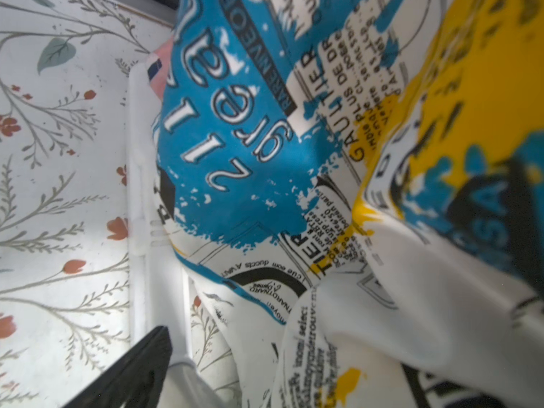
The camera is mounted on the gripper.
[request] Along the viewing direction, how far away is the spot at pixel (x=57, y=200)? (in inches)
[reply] It's 6.5 inches away.
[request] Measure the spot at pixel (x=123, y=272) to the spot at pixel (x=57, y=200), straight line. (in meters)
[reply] Just about 0.060 meters.
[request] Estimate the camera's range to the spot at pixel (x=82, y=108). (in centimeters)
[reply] It's about 18.5 centimeters away.
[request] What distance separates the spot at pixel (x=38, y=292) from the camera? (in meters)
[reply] Somewhere near 0.152 meters.
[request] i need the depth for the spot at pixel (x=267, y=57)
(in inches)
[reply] Roughly 3.6 inches.
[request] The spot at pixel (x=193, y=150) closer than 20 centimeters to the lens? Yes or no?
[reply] Yes
